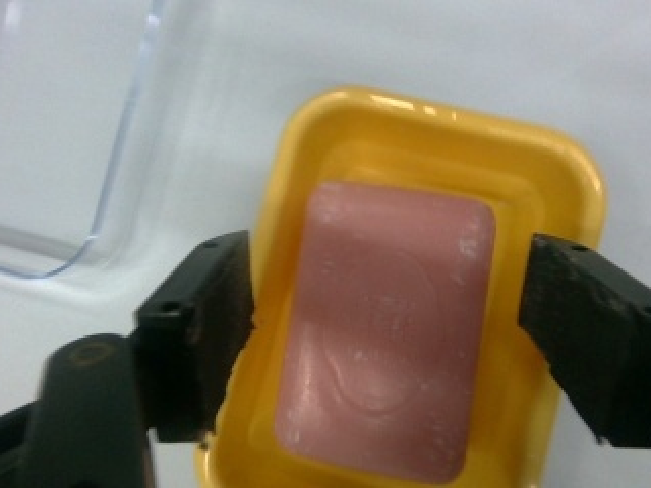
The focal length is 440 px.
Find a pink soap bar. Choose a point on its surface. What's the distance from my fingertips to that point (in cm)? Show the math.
Where the fingertips would meet: pixel (378, 269), depth ~ 11.2 cm
Pink soap bar: pixel (377, 379), depth ~ 11.5 cm
Ahead = object depth - fingertip depth = 11.5 - 11.2 = 0.3 cm
Right of the fingertips ~ 0.0 cm
Down from the fingertips ~ 2.9 cm
Straight-line distance = sqrt(ahead**2 + right**2 + down**2) = sqrt(0.3**2 + 0.0**2 + 2.9**2) = 2.9 cm
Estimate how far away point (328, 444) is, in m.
0.12
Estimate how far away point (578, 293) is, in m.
0.08
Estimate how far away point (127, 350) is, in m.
0.07
